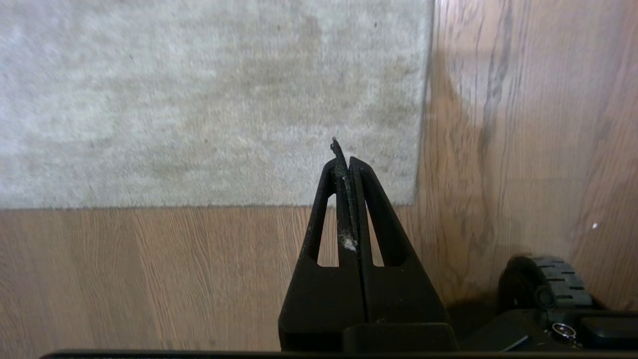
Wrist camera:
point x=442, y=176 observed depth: 53.4 cm
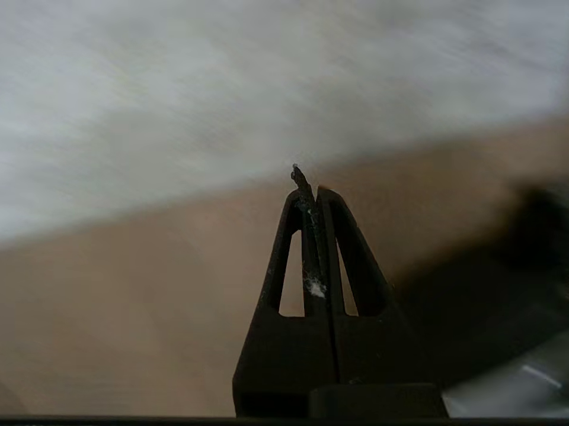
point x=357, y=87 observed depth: 42.6 cm
